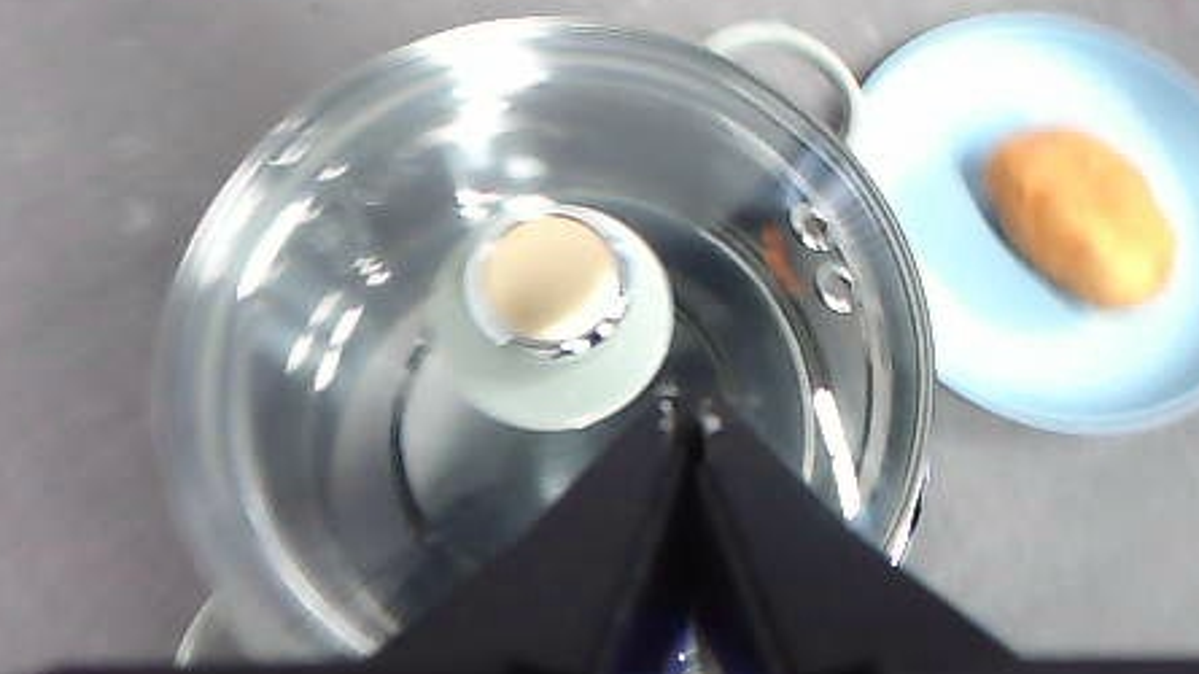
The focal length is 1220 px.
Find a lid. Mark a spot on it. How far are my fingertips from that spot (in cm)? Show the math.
Where the fingertips would meet: at (687, 424), depth ≈ 13.3 cm
Lid: at (534, 227), depth ≈ 35.0 cm
Ahead = object depth - fingertip depth = 35.0 - 13.3 = 21.7 cm
Right of the fingertips ≈ -4.4 cm
Down from the fingertips ≈ -1.2 cm
Total distance = sqrt(ahead^2 + right^2 + down^2) = sqrt(21.7^2 + (-4.4)^2 + (-1.2)^2) = 22.2 cm
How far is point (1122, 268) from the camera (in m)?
0.521
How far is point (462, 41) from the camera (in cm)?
43.6
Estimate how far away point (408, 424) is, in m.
0.449
